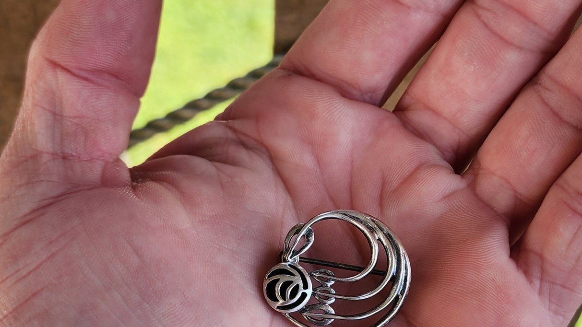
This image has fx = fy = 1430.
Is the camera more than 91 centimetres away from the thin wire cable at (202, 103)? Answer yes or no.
No
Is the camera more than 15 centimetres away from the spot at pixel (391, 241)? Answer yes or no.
Yes
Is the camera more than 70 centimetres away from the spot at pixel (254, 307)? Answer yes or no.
No
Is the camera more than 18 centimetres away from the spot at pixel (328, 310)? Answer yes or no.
Yes
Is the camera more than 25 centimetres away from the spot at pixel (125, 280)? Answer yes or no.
Yes
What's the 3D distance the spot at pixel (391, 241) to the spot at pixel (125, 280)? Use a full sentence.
The Euclidean distance from the spot at pixel (391, 241) to the spot at pixel (125, 280) measures 6.5 centimetres.
